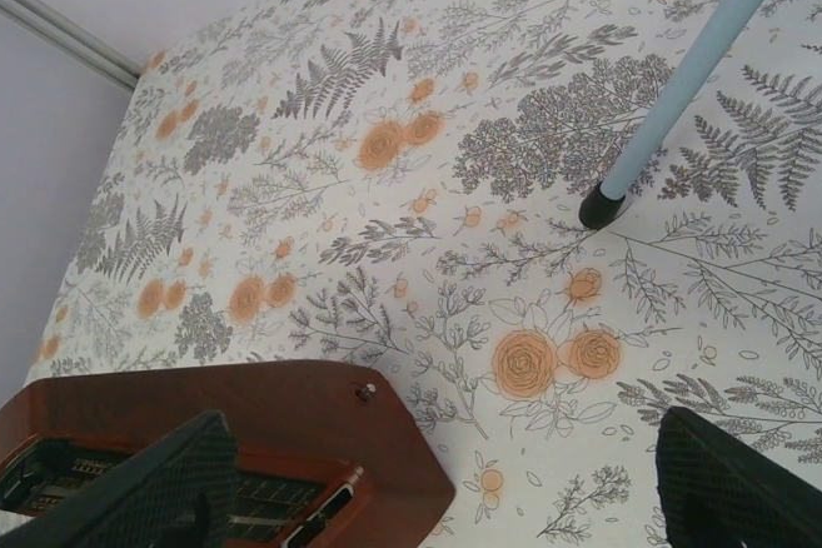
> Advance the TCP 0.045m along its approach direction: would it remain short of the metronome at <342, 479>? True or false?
true
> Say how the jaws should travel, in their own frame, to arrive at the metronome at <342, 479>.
51mm to the left, then 135mm down, then 111mm forward
